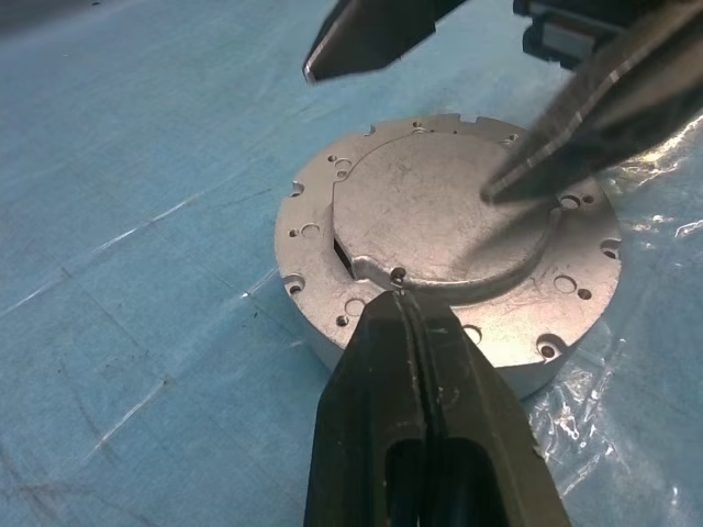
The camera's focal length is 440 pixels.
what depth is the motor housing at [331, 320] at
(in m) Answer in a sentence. In camera coordinates, the motor housing at [331, 320] has a depth of 0.103 metres.
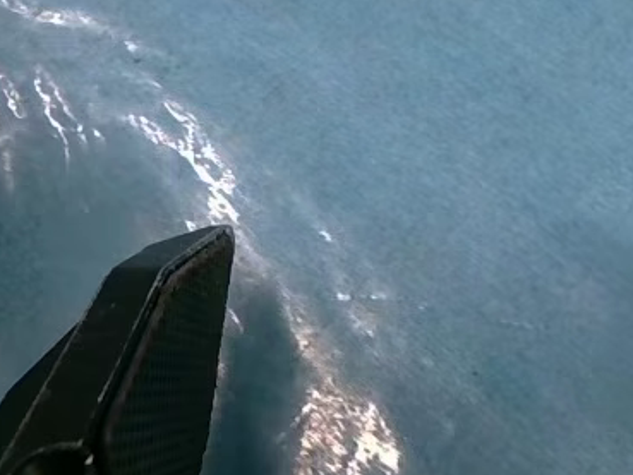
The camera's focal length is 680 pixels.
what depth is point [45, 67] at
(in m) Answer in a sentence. In camera coordinates, point [45, 67] has a depth of 0.144 metres.
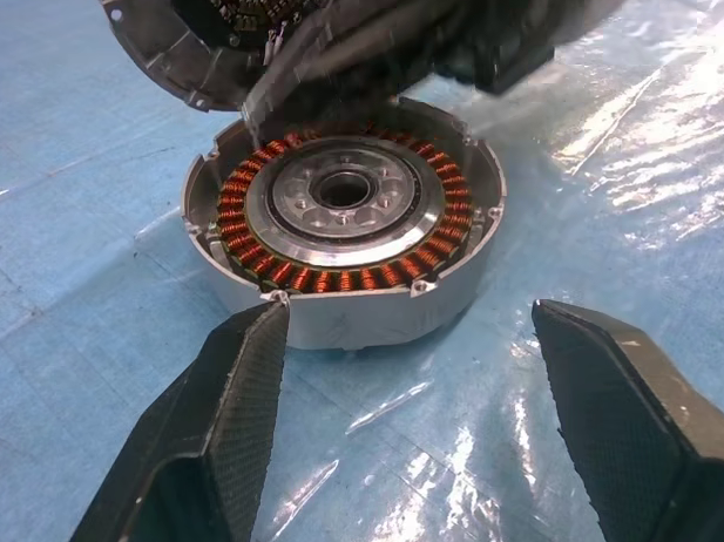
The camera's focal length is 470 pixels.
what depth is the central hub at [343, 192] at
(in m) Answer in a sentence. In camera coordinates, the central hub at [343, 192] has a depth of 0.145 metres.
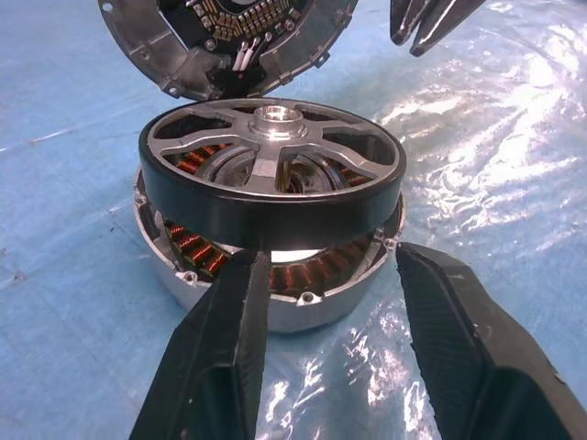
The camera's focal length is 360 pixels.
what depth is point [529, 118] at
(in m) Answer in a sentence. In camera coordinates, point [529, 118] has a depth of 0.236 metres.
